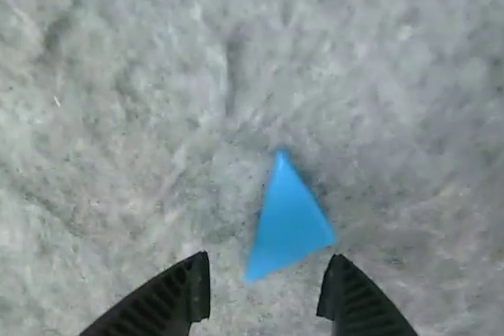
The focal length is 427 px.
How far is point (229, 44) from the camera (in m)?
0.12
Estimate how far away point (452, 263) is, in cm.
14.6
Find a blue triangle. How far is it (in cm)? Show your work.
Pixel: (287, 222)
Edge pixels: (261, 214), (333, 232)
Span in pixels = sqrt((333 - 261)^2 + (232 - 214)^2) = 74 px
Physical span ≈ 2.4 cm
Depth = focal length * physical span / span in pixels = 427 * 2.4 / 74 = 13.8 cm
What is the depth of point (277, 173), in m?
0.13
